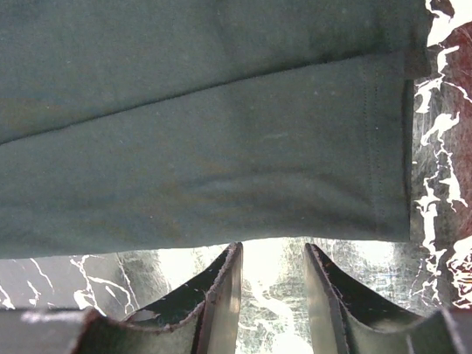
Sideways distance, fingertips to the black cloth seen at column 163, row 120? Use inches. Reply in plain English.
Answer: From here, 2.8 in to the left.
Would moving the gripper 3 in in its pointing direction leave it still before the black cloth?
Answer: Yes.
